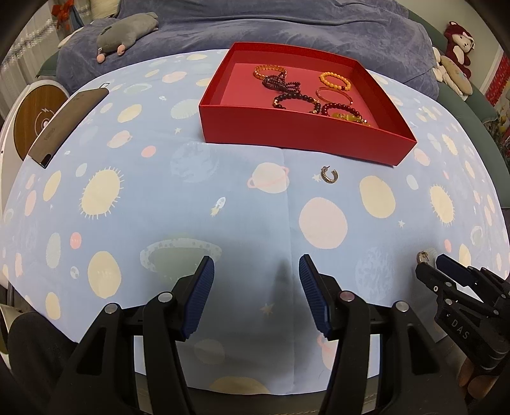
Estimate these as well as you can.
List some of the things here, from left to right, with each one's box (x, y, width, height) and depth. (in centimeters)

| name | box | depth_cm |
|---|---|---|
| red box | [199, 42, 218, 123] | 15.8 |
| orange bangle | [253, 65, 34, 15] | 29.0 |
| black bead bracelet | [262, 74, 38, 19] | 25.3 |
| black bead bracelet | [273, 92, 48, 22] | 23.2 |

